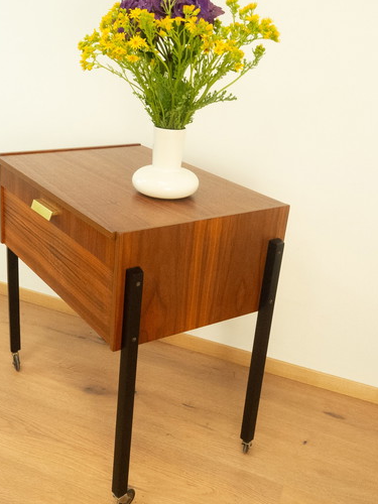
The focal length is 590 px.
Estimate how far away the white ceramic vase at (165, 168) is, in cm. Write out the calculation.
Edges: (165, 129), (165, 199)
Actual span ≈ 15.2 cm
Span in the image = 199 - 129 = 70 px
Depth = focal length × actual span / span in the image = 590 × 15.2 / 70 = 128.1 cm
